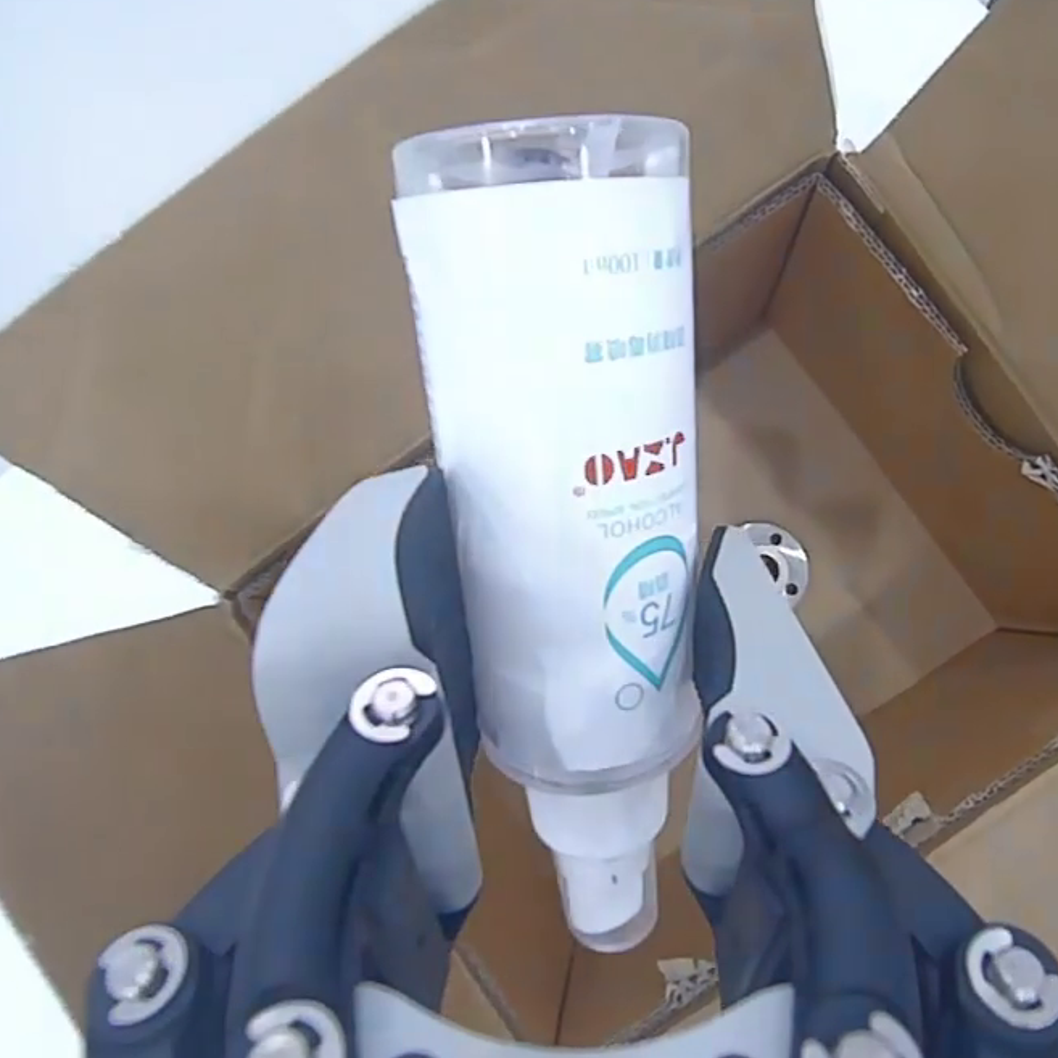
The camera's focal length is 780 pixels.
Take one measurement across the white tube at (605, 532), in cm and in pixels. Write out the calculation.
Real span ≈ 3.6 cm
Endpoints: (457, 540), (697, 528)
Span in the image = sqrt((697 - 457)^2 + (540 - 528)^2) = 240 px
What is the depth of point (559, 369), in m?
0.099
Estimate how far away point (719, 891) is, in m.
0.094
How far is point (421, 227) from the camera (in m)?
0.097
